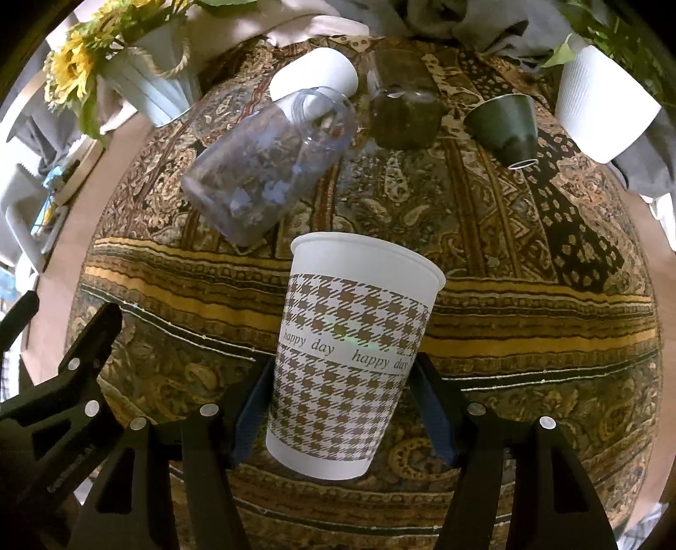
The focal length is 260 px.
> Depth to the spot at (499,179), please.
A. 11.0cm B. 17.8cm
B.
> For this image, determine the depth of the spot at (411,115).
A. 80.1cm B. 15.9cm C. 46.7cm D. 27.2cm
B.
> Looking at this photo, what's the depth of the spot at (480,239)?
A. 16.2cm B. 39.4cm C. 25.2cm D. 10.4cm
A.
> How far is the spot at (388,198) away from the spot at (480,239)?
A. 7.3cm B. 3.7cm
A.
> Less than 40cm from the camera: is that where the spot at (176,319) is?
A. No B. Yes
B.
> So how far away from us is the spot at (564,257) in this picture?
A. 52.8cm B. 8.0cm C. 15.0cm D. 28.1cm
C.
